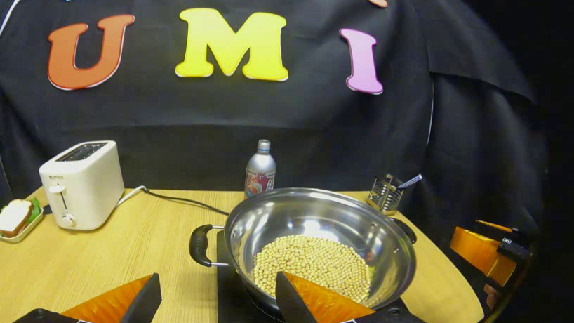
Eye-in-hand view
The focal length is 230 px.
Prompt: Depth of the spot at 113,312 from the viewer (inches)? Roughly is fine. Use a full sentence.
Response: From the lens, the spot at 113,312 is about 2 in away.

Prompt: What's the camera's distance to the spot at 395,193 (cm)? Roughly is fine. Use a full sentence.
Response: The camera is separated from the spot at 395,193 by 58 cm.

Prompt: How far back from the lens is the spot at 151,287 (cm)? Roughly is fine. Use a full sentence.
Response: Relative to the camera, the spot at 151,287 sits at a depth of 9 cm.

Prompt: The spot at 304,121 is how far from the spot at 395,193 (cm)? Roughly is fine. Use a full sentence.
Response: The distance of the spot at 395,193 from the spot at 304,121 is about 38 cm.

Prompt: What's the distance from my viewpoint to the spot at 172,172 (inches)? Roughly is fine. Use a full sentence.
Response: The range from the camera to the spot at 172,172 is 25 in.

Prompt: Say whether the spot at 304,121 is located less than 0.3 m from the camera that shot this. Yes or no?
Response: No

